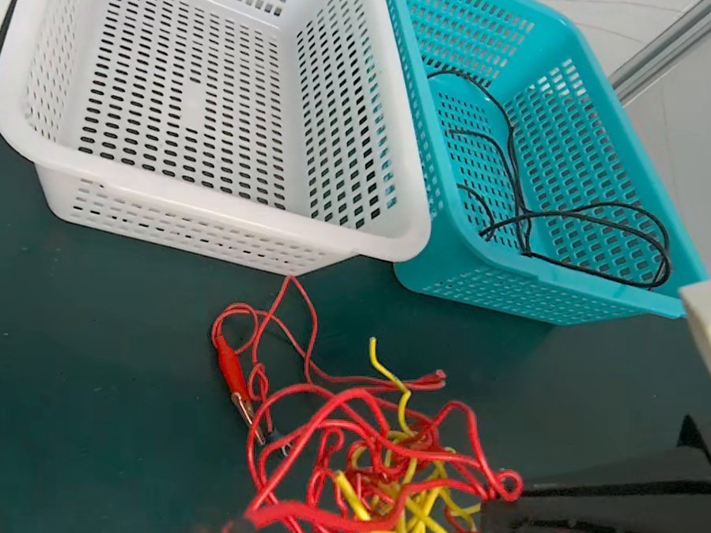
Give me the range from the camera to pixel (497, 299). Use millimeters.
Roughly 480 millimeters
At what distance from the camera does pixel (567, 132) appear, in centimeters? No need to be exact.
Roughly 63 centimeters
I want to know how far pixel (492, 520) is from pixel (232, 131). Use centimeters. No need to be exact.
Roughly 32 centimeters
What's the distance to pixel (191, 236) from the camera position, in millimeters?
Roughly 328 millimeters
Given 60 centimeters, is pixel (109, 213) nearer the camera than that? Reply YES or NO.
YES
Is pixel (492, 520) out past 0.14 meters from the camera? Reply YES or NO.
YES
